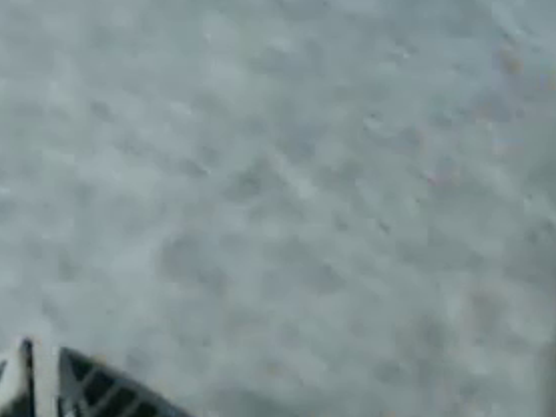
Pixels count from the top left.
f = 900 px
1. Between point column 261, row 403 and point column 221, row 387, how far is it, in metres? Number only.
0.010
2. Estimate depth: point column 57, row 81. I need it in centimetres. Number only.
22.7
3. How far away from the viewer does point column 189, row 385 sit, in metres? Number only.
0.196
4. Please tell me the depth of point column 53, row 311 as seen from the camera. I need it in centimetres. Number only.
19.4
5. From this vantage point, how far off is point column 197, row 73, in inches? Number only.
9.6
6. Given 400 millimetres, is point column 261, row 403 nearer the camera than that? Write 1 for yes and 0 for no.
1
